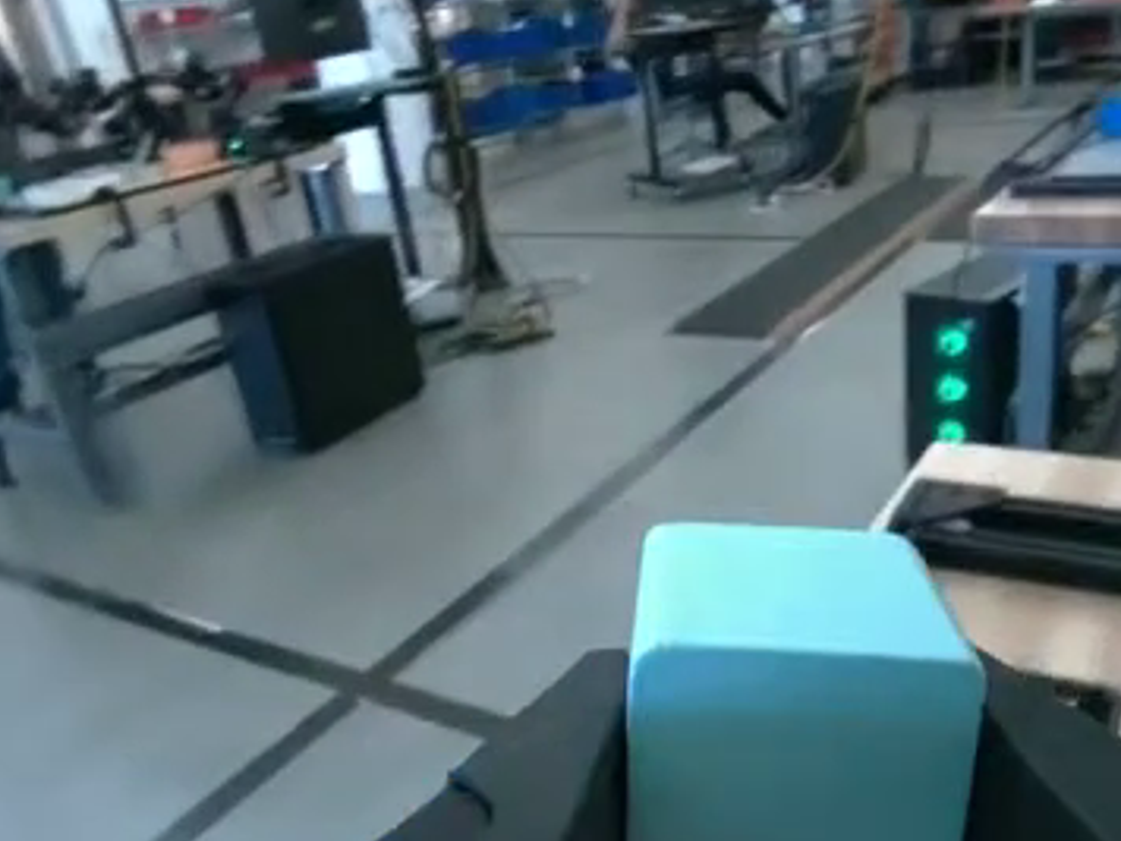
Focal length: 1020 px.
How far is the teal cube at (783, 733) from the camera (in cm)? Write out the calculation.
Actual size ≈ 3.0 cm
Edges: (629, 726), (978, 744)
Size in the image = √((978 − 629)² + (744 − 726)²) = 349 px
Depth = focal length × actual size ÷ size in the image = 1020 × 3.0 ÷ 349 = 8.8 cm
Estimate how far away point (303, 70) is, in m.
4.136
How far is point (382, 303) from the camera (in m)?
3.580
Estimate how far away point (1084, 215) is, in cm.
141.3
